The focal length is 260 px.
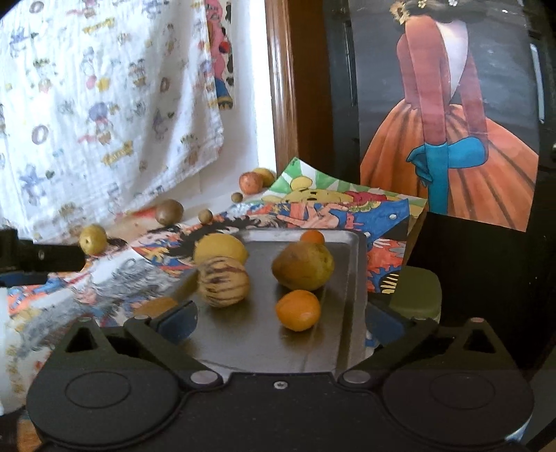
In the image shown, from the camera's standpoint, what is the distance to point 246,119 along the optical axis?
0.69m

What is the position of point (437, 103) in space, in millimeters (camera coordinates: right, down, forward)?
(453, -395, 578)

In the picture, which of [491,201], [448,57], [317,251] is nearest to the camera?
[317,251]

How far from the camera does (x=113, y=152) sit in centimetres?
39.7

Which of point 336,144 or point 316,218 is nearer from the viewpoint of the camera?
point 316,218

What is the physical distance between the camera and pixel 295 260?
244 millimetres

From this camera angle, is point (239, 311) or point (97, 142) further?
point (97, 142)

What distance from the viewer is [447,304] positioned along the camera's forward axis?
783mm

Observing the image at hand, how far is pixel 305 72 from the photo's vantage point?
641 millimetres

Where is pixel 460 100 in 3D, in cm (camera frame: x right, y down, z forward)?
(51.1, -39.8, 53.0)

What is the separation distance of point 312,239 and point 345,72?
2.234ft

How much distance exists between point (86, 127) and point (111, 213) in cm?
17.9

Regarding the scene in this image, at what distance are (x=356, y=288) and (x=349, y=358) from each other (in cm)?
8.8

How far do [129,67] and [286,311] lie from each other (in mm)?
518

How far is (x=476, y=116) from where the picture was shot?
519 mm

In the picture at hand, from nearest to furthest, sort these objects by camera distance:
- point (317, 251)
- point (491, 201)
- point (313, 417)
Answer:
point (313, 417), point (317, 251), point (491, 201)

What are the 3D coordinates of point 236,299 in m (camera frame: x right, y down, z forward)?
(-0.043, 0.057, 0.243)

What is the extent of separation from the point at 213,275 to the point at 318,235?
156mm

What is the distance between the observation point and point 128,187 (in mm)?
445

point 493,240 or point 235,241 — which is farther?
point 493,240

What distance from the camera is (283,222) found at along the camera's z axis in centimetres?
45.4

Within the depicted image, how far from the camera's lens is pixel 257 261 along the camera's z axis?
13.36 inches

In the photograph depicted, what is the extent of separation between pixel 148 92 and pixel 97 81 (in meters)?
0.12
